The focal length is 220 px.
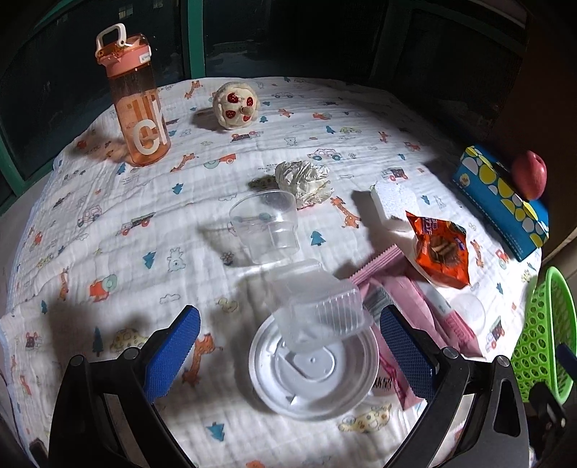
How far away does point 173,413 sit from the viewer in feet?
0.414

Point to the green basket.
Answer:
(541, 335)

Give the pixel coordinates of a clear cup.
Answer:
(267, 227)

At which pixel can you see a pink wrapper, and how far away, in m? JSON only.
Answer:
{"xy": [408, 310], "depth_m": 0.146}

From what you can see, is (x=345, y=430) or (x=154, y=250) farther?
(x=154, y=250)

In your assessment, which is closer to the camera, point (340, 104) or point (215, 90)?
point (215, 90)

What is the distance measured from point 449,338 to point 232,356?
0.171 m

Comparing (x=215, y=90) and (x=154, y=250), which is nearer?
(x=154, y=250)

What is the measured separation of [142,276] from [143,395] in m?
0.180

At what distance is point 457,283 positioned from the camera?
15.3 centimetres

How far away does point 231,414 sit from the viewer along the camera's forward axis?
0.440 ft

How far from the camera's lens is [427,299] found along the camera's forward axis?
0.149m

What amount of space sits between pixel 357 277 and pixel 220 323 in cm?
12.5

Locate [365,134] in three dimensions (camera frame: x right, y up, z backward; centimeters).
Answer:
(15.4, 22.0, -38.3)

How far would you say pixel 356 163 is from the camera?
1.042 ft

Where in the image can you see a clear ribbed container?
(321, 310)

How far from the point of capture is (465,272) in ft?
0.495

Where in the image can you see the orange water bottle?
(135, 97)

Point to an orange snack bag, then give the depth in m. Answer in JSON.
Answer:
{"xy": [442, 252], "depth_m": 0.170}

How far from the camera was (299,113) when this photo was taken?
40.4 cm

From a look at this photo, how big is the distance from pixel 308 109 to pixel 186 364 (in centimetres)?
49.3

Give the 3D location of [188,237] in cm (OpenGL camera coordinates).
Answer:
(-10.7, 0.8, -22.1)

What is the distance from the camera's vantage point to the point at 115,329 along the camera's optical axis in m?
0.157
